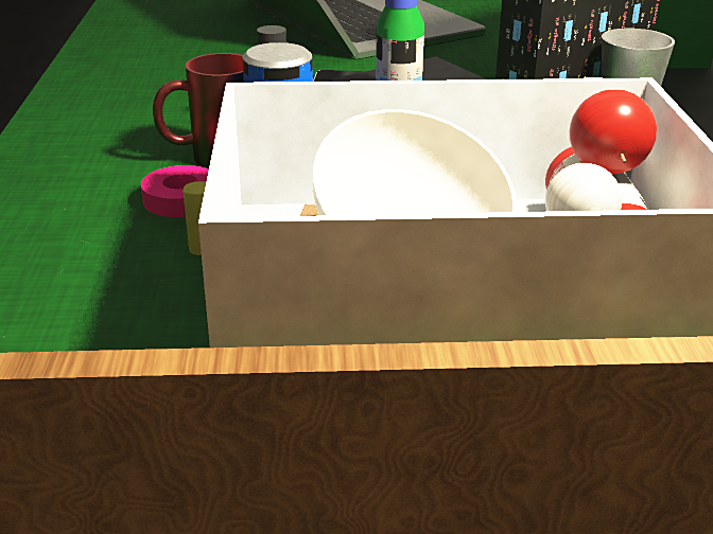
The depth of the laptop at x=363, y=22 is 53.3 inches.
The depth of the ball at x=583, y=190 is 27.1 inches.
The depth of the spot at pixel x=285, y=51 is 35.3 inches.
